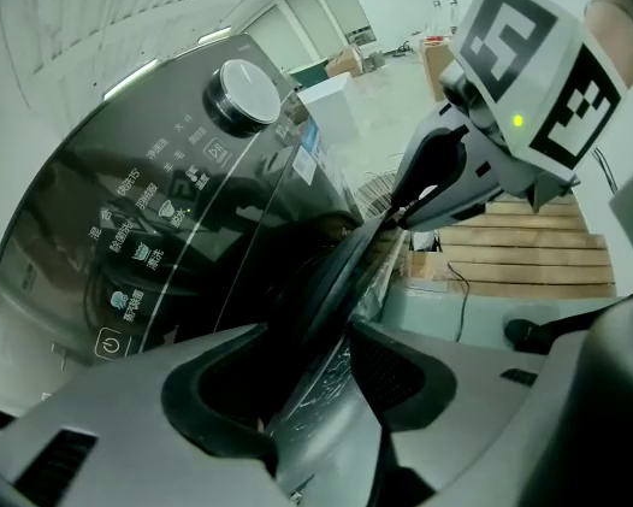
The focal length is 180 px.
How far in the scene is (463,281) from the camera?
0.729 metres

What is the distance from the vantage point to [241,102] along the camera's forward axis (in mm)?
100

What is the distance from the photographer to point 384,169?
1577 millimetres

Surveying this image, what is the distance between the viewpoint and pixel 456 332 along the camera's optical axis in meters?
0.647

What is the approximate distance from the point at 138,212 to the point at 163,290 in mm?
43

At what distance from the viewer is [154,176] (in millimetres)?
71

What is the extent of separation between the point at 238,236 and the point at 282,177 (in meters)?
0.073

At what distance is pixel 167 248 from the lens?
81 millimetres

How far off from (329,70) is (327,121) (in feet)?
9.955

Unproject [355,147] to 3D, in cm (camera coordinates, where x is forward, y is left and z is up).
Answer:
(191.7, -47.1, 123.4)

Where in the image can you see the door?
[337, 275]

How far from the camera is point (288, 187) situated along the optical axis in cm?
16.6

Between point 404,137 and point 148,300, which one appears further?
point 404,137

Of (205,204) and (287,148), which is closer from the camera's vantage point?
(205,204)

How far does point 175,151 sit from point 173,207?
1.32 inches

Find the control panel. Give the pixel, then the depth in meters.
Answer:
(152, 233), 0.074 meters

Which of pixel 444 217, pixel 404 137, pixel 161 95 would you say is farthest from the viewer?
pixel 404 137

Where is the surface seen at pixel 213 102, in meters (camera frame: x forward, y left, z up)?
(0.092, 0.072, 0.104)

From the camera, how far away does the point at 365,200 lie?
3.570 feet
